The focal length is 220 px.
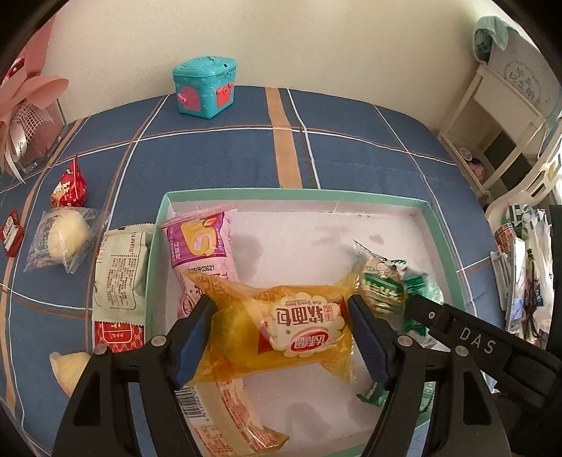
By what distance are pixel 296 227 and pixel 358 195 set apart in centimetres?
7.2

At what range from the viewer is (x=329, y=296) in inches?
4.22

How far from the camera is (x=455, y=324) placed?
0.096 metres

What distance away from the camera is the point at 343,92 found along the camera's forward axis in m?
0.366

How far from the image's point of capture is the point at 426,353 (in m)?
0.062

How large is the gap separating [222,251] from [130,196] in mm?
149

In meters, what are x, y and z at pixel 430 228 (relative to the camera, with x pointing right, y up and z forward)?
(0.184, 0.016, 0.216)

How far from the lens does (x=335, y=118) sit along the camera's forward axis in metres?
0.315

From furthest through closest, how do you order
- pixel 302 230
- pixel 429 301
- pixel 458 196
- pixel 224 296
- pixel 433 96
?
pixel 433 96, pixel 458 196, pixel 302 230, pixel 429 301, pixel 224 296

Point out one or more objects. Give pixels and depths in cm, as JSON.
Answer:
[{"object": "blue checked cloth", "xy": [211, 158], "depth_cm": 22.9}, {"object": "pink roll packet", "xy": [202, 250], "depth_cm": 13.3}, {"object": "tray", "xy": [295, 193], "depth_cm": 19.4}, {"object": "yellow bread packet", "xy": [281, 338], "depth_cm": 8.8}, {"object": "teal box", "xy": [206, 86], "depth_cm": 22.4}, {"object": "orange-printed wrapper", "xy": [232, 415], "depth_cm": 9.4}]

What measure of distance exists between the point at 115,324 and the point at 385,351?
18.7cm

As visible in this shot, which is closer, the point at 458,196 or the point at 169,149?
the point at 169,149

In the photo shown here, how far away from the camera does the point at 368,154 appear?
28.1cm

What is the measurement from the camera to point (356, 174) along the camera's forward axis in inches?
10.03

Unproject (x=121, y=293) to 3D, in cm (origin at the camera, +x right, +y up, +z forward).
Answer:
(-12.0, -3.9, 12.8)

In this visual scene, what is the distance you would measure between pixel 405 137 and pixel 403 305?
35.5 centimetres

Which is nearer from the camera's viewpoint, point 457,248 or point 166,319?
point 166,319

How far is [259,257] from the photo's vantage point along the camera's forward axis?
18.6cm
